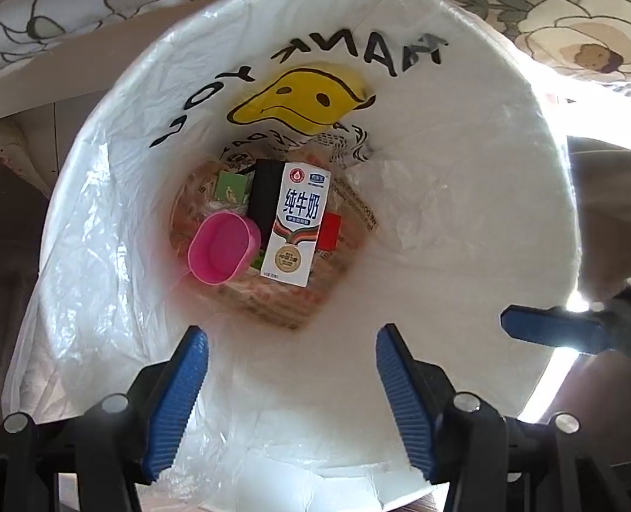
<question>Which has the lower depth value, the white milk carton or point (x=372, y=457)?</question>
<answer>Point (x=372, y=457)</answer>
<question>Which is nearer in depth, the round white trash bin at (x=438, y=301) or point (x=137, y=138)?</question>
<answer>Point (x=137, y=138)</answer>
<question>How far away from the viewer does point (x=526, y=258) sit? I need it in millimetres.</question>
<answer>188 mm</answer>
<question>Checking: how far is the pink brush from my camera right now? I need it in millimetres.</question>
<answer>Not visible</answer>
